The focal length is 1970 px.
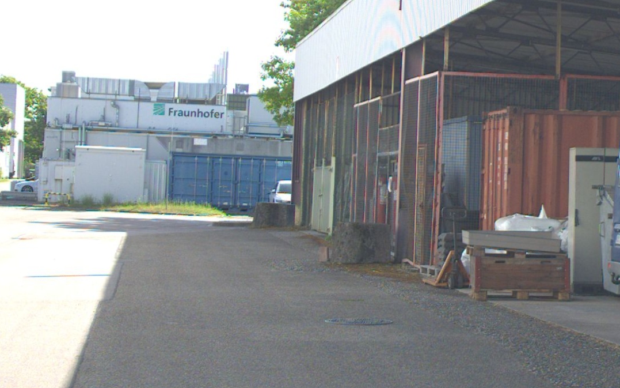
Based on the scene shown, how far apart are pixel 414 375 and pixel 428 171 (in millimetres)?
20013

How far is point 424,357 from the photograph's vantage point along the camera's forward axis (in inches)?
665

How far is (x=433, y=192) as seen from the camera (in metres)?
33.4

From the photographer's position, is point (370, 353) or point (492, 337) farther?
point (492, 337)

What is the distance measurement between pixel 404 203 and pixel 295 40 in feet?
110

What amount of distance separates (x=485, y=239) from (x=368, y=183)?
16.9 metres

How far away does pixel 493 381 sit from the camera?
15.0 m

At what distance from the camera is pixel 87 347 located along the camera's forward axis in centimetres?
1728

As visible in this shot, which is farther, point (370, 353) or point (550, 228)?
point (550, 228)

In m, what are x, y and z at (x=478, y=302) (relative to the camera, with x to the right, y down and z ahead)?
(2.08, 1.34, 24.35)

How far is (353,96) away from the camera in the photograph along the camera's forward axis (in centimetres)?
5151

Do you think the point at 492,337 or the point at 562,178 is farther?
the point at 562,178

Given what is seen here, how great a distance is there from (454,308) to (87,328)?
5.63m

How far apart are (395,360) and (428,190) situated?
18622 mm

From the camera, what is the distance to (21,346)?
1749 centimetres

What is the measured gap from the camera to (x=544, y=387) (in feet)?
47.9

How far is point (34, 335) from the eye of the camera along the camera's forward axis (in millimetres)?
18538

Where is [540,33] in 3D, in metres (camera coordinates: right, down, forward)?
(5.65, -3.90, 48.07)

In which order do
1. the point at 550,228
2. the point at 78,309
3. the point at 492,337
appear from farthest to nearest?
the point at 550,228
the point at 78,309
the point at 492,337

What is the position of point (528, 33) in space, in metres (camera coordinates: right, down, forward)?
(5.20, -3.79, 46.75)

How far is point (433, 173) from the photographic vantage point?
3534cm

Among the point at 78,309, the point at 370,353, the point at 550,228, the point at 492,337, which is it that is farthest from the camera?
the point at 550,228

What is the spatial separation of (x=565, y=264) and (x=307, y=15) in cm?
4849
